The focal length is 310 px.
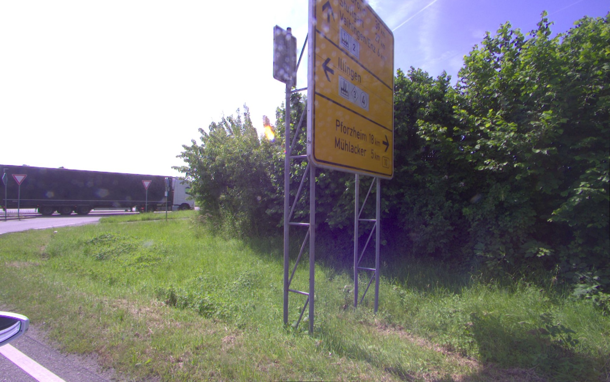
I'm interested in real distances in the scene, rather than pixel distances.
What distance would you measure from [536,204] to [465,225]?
1.44 meters

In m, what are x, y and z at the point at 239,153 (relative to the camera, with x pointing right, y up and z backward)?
(-1.88, 1.18, -8.92)

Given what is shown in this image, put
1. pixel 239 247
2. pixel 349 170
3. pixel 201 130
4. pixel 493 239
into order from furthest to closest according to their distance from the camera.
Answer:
pixel 201 130 → pixel 239 247 → pixel 493 239 → pixel 349 170

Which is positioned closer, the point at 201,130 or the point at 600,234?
the point at 600,234

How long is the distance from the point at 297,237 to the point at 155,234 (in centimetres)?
669

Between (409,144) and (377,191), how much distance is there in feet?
7.00

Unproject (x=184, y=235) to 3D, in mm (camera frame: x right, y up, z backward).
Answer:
(-4779, -1468, -12277)

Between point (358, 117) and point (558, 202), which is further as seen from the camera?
point (558, 202)

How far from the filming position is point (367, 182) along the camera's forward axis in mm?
7423

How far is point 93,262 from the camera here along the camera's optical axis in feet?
25.7

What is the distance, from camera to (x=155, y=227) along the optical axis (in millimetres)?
17157

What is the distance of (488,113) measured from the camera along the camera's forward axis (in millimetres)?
7053

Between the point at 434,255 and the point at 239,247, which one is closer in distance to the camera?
the point at 434,255

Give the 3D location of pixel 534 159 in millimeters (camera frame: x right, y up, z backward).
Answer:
(4242, 668, -5773)

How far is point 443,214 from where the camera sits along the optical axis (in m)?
6.94

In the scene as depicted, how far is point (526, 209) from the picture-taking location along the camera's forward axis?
240 inches

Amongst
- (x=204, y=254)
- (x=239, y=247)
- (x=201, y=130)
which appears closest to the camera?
(x=204, y=254)

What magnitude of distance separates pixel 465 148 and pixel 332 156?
483cm

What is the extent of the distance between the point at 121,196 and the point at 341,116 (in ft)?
107

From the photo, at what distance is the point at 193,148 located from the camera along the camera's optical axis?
1355 centimetres

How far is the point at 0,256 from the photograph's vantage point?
26.0 feet

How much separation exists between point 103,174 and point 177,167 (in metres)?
19.3

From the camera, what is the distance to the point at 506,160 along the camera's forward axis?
6.36m
